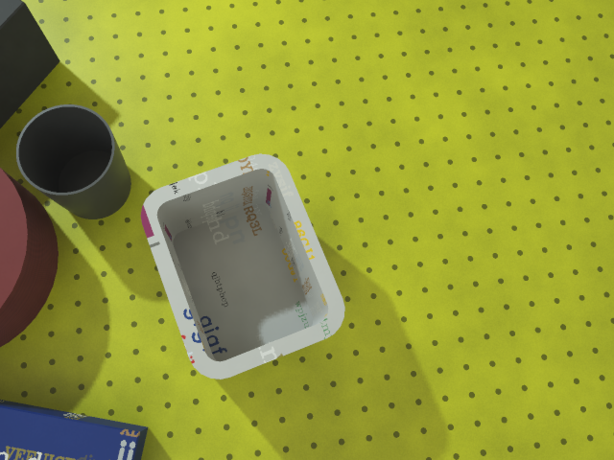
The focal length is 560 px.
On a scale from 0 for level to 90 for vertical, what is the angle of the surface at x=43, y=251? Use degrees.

90

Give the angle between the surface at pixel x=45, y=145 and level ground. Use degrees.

87

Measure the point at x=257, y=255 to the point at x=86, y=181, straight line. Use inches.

4.4

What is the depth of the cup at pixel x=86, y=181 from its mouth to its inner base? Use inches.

2.1

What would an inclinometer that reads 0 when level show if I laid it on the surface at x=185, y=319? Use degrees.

0

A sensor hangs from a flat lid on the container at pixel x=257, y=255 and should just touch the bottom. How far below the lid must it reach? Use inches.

2.4

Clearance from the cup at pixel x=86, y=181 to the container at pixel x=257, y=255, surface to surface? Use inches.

1.1

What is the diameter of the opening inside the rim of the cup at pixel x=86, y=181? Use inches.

1.8

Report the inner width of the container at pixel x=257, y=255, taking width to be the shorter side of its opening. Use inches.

2.3

